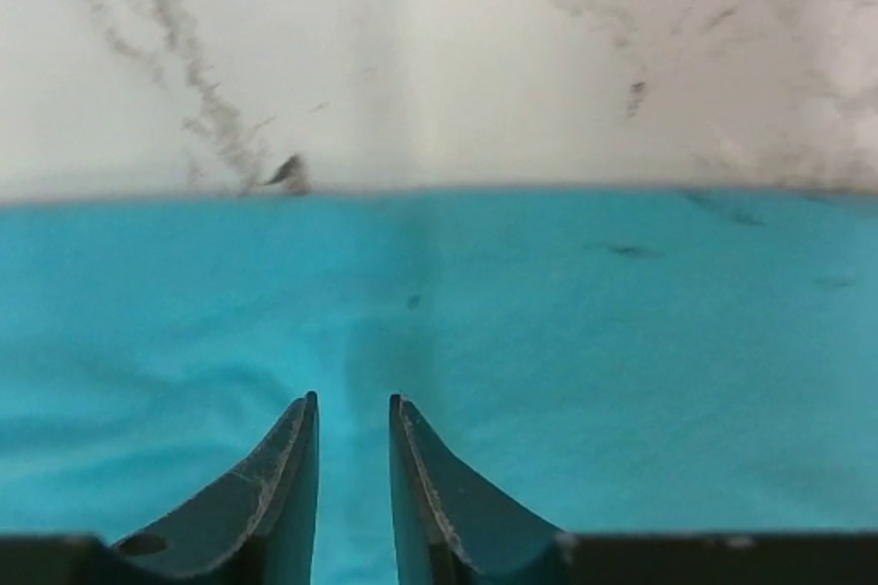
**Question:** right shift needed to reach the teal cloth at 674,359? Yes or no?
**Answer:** yes

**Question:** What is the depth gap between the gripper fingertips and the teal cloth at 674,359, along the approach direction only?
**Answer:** I'd say 2.9 cm.

